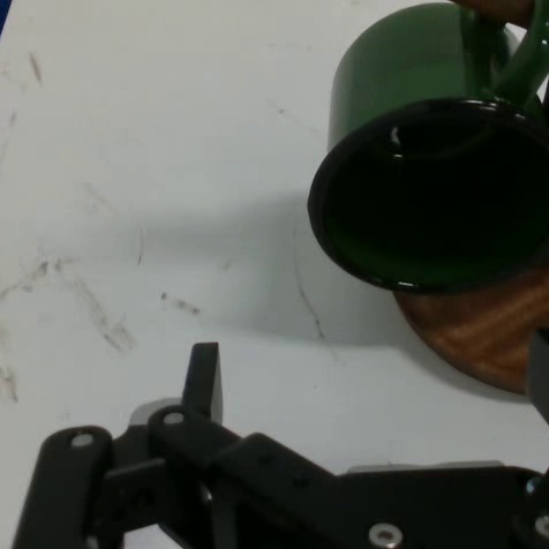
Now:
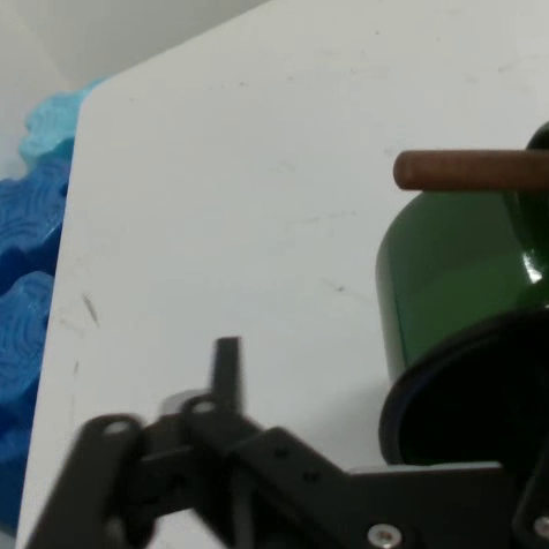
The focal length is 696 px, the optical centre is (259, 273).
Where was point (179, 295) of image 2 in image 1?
[127, 79]
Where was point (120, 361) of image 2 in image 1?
[59, 123]
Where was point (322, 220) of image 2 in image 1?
[279, 47]
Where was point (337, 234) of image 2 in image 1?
[289, 63]
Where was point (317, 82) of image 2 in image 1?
out of view
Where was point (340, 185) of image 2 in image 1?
[303, 20]
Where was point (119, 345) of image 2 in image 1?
[60, 108]
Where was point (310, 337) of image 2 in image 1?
[245, 144]
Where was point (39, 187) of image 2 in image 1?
out of view
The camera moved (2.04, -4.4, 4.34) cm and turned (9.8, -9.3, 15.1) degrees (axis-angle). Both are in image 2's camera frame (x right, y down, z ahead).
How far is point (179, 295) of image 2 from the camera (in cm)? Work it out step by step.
Match in image 1: (127, 79)
Lens distortion: small
Without the rotation = (127, 79) rotated by (-9.8, 9.3, -15.1) degrees = (214, 228)
Parallax in y = 228 − 295 = -67 px
Pixels from centre = 228 − 273 = -45 px
Depth = (focal length × move down − pixels from centre × move ahead) / parallax = (696 × (-4.4) − (-45) × 4.34) / (-67) = (-3062.4 − (-195.3)) / (-67) = -2867.1 / (-67) = 42.8 cm
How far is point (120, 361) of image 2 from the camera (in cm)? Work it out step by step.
Match in image 1: (59, 123)
Lens distortion: small
Without the rotation = (59, 123) rotated by (-9.8, 9.3, -15.1) degrees = (163, 286)
Parallax in y = 286 − 361 = -75 px
Pixels from centre = 286 − 273 = 13 px
Depth = (focal length × move down − pixels from centre × move ahead) / parallax = (696 × (-4.4) − 13 × 4.34) / (-75) = (-3062.4 − 56.42) / (-75) = -3118.82 / (-75) = 41.6 cm
